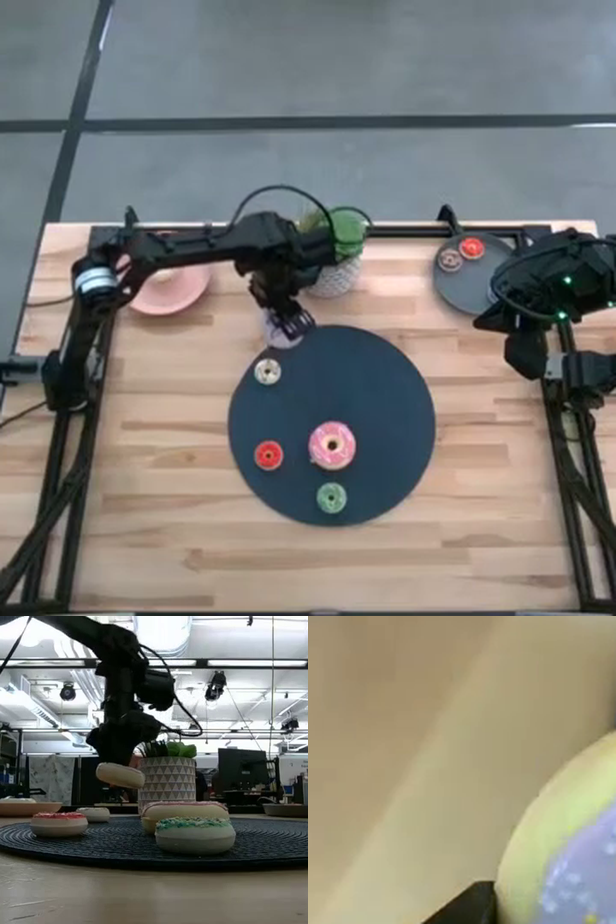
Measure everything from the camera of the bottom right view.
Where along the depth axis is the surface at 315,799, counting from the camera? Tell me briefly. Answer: The distance between the lens and the surface at 315,799 is 179 mm.
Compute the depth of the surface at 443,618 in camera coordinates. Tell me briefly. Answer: The range from the camera to the surface at 443,618 is 160 mm.
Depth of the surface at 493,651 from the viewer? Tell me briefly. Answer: The distance between the lens and the surface at 493,651 is 162 mm.
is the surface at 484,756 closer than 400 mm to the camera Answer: Yes
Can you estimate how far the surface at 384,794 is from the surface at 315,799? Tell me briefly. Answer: distance from the surface at 315,799 to the surface at 384,794 is roughly 20 mm
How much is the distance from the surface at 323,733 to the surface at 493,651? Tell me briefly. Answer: From the surface at 323,733 to the surface at 493,651 it is 54 mm.
